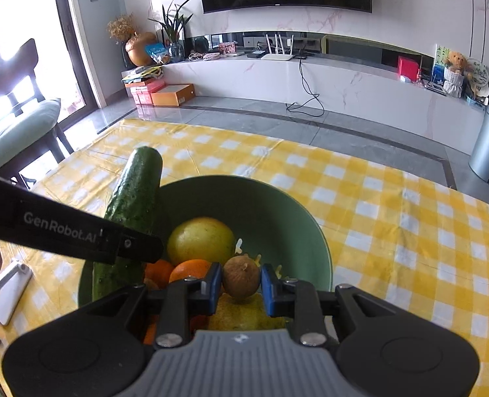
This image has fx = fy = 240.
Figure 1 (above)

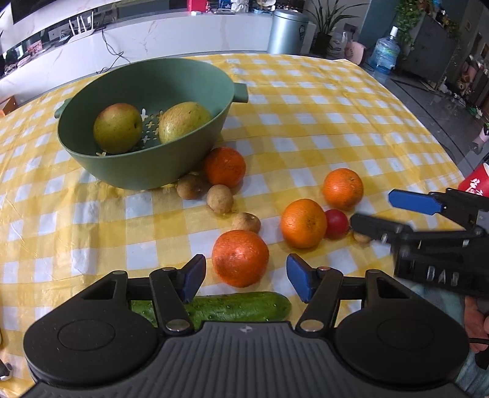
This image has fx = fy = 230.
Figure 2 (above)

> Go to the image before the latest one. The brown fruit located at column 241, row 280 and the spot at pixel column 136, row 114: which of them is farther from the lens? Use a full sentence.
Of the brown fruit located at column 241, row 280 and the spot at pixel column 136, row 114, the one farther from the camera is the spot at pixel column 136, row 114.
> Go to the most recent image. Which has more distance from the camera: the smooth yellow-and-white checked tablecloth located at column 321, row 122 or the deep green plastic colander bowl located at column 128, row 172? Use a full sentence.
Of the deep green plastic colander bowl located at column 128, row 172 and the smooth yellow-and-white checked tablecloth located at column 321, row 122, the camera is farther from the smooth yellow-and-white checked tablecloth.
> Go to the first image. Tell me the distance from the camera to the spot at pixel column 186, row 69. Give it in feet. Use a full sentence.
Looking through the camera, the spot at pixel column 186, row 69 is about 5.7 ft away.
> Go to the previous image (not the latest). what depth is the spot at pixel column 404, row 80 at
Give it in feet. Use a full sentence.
Seen from the camera, the spot at pixel column 404, row 80 lies at a depth of 3.6 ft.
